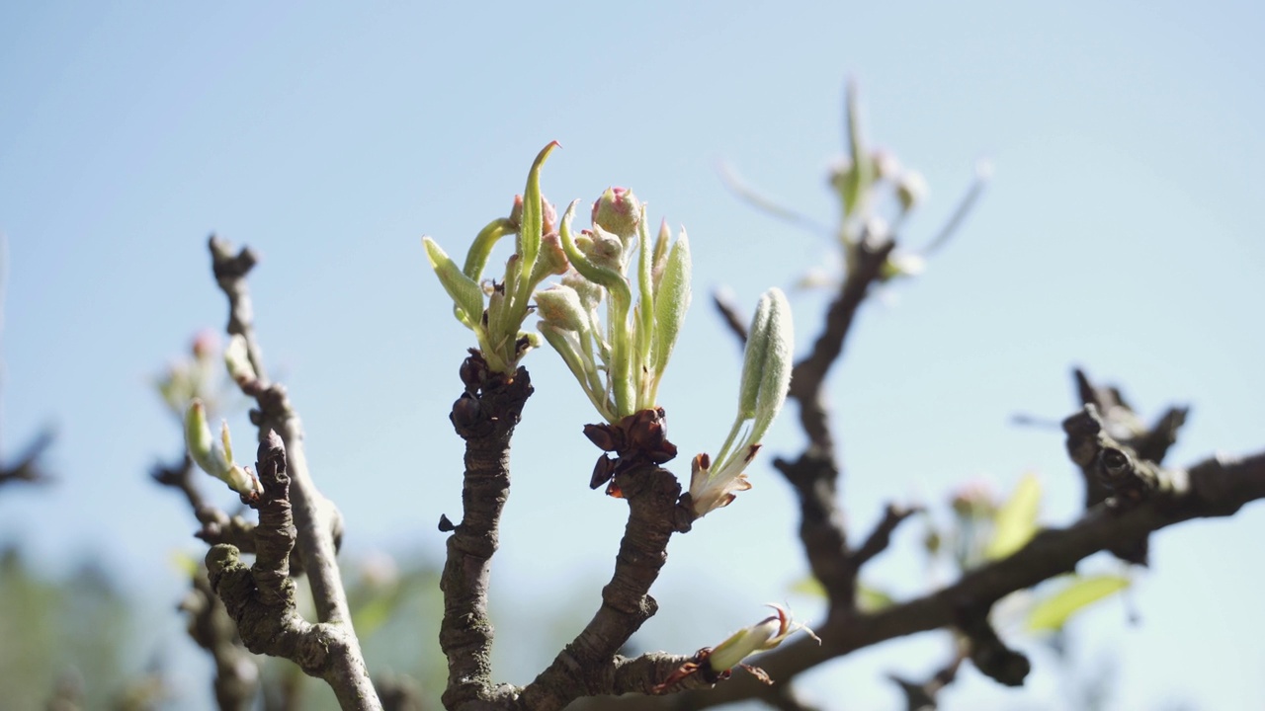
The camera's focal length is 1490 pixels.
camera depth of the twig @ (477,527) - 22 cm.
the brown branch @ (302,501) or the green leaf @ (533,216) farther away - The brown branch.
the young leaf @ (671,302) distance from lens - 21 cm.
depth to the flower bud cluster @ (611,309) - 21 cm.
